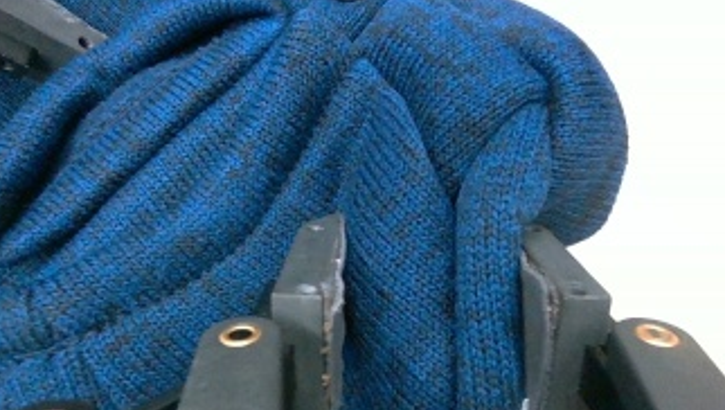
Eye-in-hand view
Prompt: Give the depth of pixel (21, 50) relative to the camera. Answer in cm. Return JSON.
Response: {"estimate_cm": 11.6}

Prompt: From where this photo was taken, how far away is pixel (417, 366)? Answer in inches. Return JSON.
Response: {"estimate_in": 3.3}

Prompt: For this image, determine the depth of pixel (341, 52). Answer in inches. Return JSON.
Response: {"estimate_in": 4.8}

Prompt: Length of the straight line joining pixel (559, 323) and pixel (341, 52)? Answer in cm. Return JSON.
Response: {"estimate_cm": 8.3}

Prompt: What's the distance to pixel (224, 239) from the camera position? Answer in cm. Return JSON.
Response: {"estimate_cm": 9.9}

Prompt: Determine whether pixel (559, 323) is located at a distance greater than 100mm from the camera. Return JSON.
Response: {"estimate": false}

